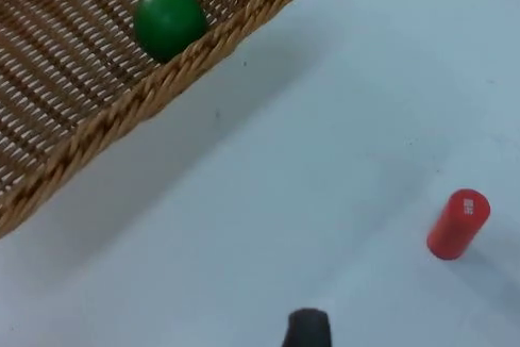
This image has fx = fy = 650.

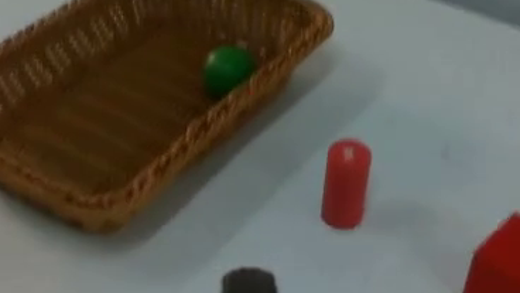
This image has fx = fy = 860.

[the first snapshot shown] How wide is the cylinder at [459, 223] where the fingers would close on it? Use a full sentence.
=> To fit around the cylinder at [459, 223], the fingers should spread 2.7 cm.
